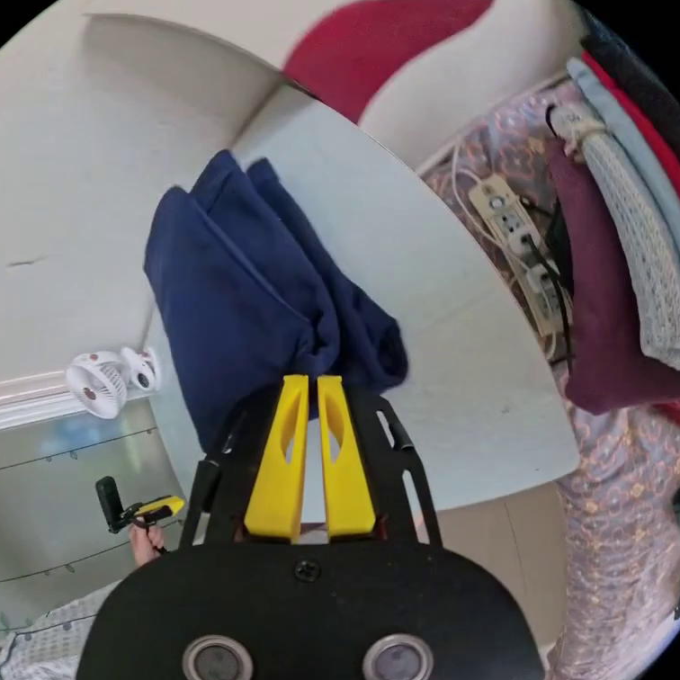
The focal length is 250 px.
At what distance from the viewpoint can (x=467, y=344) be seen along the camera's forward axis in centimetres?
17.9

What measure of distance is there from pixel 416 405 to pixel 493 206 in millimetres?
350

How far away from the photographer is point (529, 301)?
32.4 cm

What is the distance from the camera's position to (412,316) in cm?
20.3

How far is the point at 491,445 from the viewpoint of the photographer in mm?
164

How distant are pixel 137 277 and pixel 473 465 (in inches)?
24.86

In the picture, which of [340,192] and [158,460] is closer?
[340,192]

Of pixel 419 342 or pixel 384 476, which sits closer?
pixel 384 476

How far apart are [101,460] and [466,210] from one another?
1024 mm

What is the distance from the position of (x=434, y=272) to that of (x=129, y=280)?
55.6cm

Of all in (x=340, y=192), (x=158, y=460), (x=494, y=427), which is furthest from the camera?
(x=158, y=460)

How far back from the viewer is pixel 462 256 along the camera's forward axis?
0.590 ft

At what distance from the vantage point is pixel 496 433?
0.162 metres

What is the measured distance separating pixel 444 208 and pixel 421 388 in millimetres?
147

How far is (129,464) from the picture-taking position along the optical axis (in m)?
0.498

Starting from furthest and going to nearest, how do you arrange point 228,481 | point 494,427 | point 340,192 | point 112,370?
point 112,370
point 340,192
point 494,427
point 228,481

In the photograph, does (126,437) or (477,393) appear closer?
(477,393)

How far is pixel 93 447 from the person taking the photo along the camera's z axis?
44.1 centimetres

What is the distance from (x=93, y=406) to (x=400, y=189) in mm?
712

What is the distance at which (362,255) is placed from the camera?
22.6 centimetres

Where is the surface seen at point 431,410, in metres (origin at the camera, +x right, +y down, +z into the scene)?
(0.074, 0.055, 0.191)

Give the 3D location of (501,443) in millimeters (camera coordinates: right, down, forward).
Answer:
(125, 73, 160)

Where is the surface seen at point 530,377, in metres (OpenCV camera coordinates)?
(0.137, 0.022, 0.152)
